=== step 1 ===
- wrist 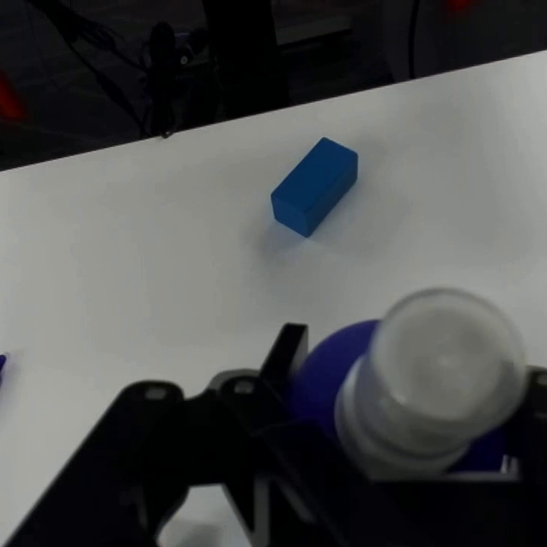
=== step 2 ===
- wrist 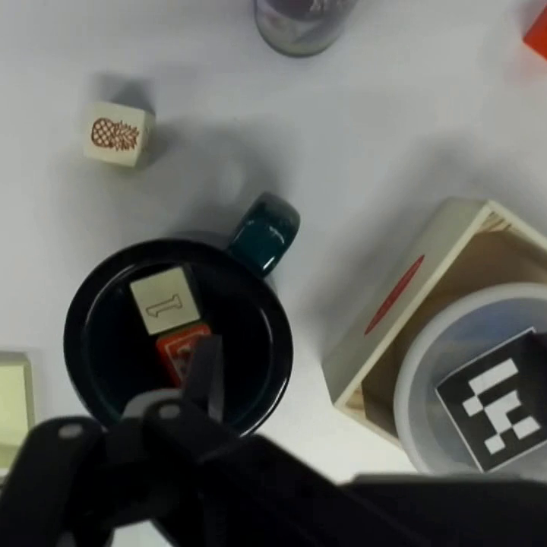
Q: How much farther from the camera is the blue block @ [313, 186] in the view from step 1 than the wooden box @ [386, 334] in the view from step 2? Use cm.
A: 9.0 cm
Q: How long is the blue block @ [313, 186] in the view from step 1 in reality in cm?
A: 6.8 cm
